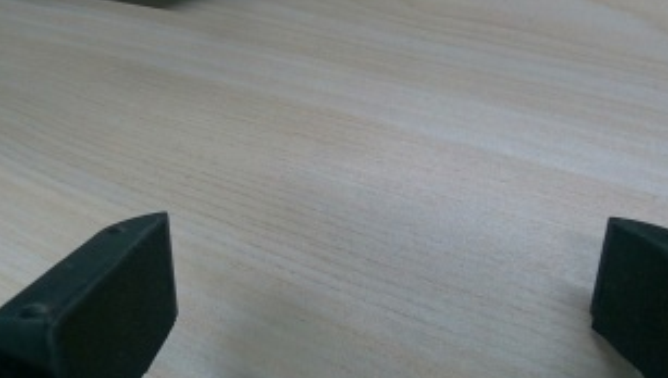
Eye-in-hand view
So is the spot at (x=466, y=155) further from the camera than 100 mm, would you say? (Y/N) Y
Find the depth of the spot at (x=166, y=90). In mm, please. 207 mm
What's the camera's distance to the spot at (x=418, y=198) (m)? 0.157 m
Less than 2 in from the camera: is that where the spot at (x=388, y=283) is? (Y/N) N
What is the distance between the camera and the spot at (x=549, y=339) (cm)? 12.6 cm
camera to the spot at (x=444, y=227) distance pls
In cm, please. 15.0 cm
